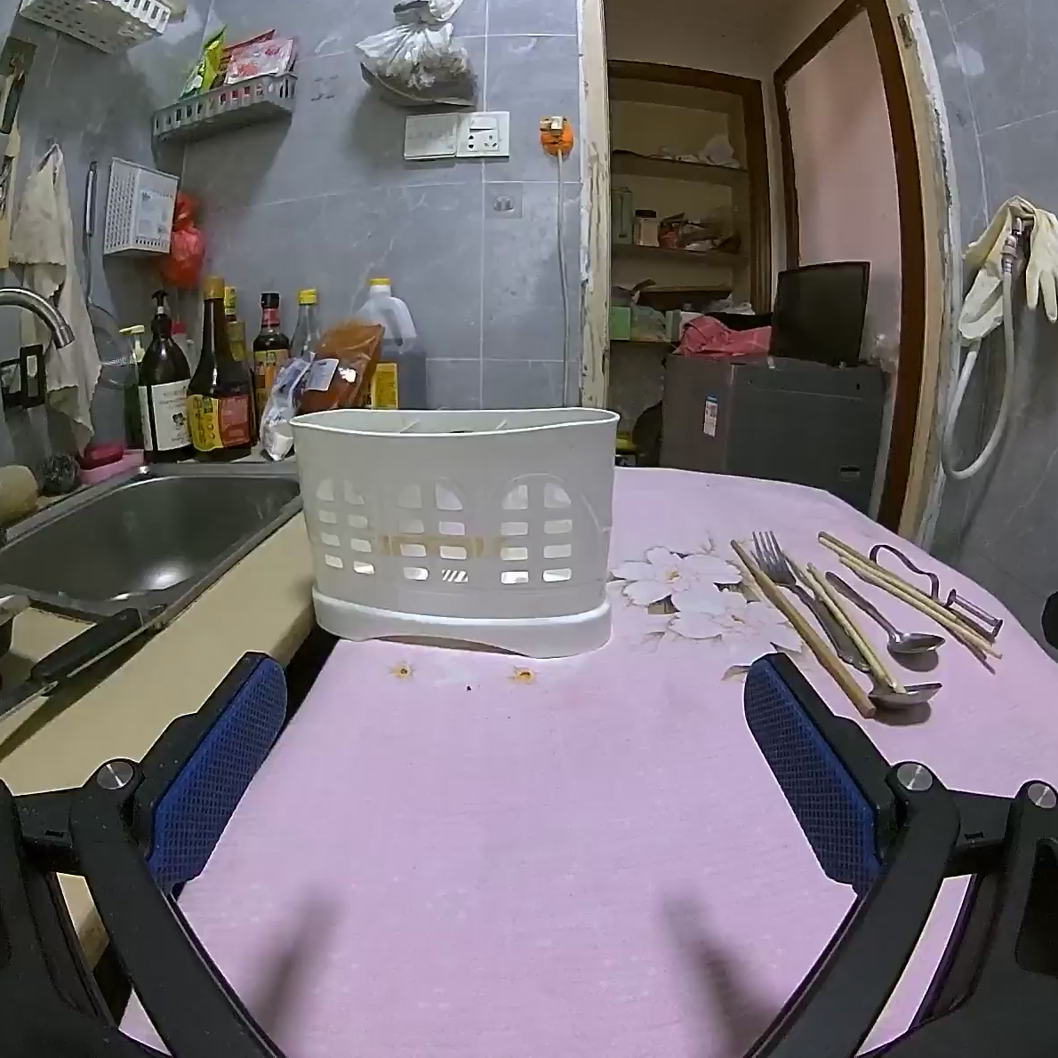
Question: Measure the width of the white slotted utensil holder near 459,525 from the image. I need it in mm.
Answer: 177 mm.

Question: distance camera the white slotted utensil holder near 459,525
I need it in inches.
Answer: 11.1 in.

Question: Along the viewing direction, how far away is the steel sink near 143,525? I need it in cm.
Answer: 63.9 cm.

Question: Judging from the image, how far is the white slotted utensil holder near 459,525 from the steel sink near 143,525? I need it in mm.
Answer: 604 mm.

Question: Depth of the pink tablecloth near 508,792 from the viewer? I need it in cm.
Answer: 19.8 cm.

